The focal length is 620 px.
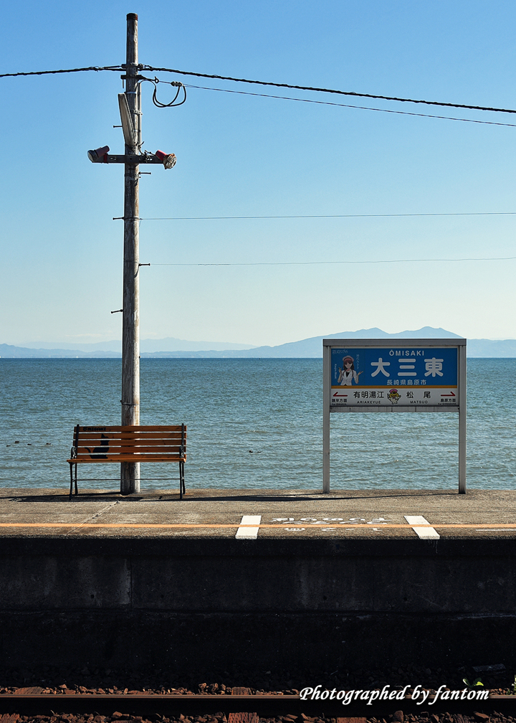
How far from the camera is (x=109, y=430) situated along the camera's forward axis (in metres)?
8.91

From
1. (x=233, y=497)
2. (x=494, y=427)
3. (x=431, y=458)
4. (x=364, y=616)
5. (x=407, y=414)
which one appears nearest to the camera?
(x=364, y=616)

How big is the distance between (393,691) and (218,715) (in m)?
1.60

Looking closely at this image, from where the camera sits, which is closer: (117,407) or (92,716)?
(92,716)

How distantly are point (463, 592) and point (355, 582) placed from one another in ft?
3.51

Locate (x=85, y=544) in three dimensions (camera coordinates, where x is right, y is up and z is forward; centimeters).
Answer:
(-172, -182, 615)

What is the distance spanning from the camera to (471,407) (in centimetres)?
4647

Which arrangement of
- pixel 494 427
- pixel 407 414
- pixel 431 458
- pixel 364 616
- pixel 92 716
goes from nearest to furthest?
pixel 92 716 → pixel 364 616 → pixel 431 458 → pixel 494 427 → pixel 407 414

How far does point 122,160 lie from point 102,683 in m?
7.36

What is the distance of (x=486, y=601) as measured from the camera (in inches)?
241

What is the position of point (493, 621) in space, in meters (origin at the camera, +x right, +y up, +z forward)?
(2.33, -2.57, 6.11)

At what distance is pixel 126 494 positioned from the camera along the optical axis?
9.18m

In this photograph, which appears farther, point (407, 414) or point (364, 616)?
point (407, 414)

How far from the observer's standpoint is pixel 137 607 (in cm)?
619

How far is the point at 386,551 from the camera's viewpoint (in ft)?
20.1

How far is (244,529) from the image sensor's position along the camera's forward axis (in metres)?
6.59

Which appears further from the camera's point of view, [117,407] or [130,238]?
[117,407]

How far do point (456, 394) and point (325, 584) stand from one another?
14.2ft

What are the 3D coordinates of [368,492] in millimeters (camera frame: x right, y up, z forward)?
(1653, -1954, 9216)

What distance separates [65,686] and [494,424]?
32.5 meters

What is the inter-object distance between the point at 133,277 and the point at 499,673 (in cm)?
719

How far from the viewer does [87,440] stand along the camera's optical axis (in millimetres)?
8895

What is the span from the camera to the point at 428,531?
650 cm
